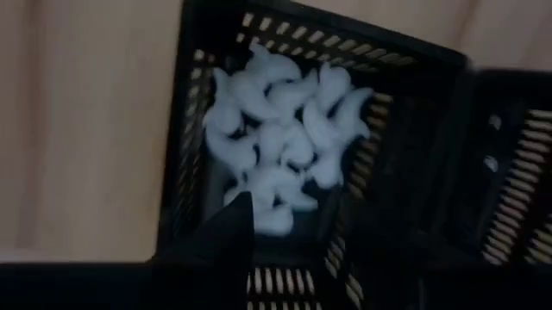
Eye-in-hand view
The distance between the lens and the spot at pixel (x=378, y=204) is 14.8 centimetres.
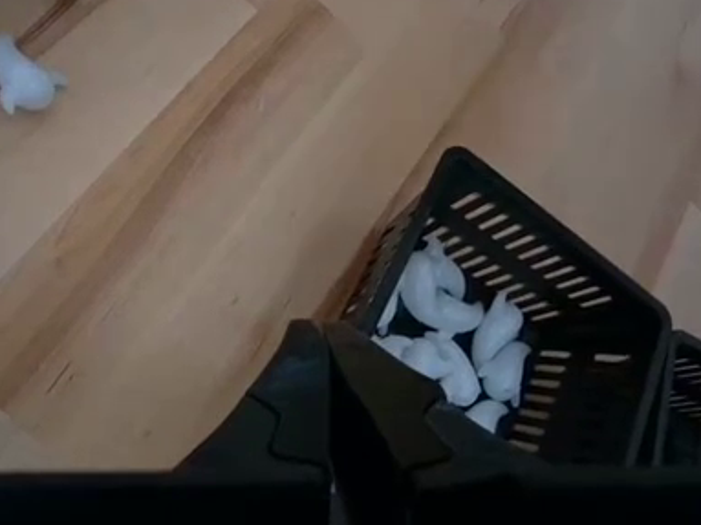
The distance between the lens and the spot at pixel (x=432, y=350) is 23.7 centimetres.
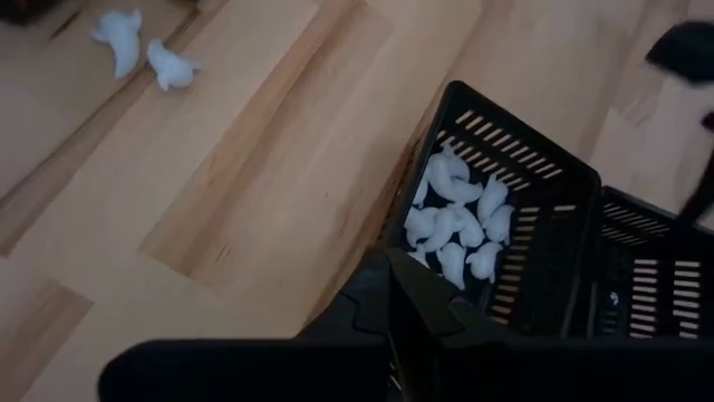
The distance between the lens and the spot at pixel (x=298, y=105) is 21.4 centimetres.
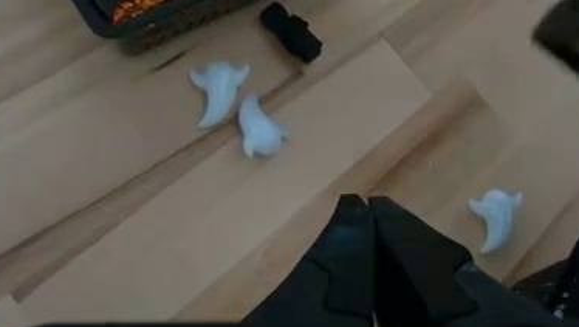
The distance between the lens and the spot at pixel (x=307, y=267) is 7.3 centimetres.
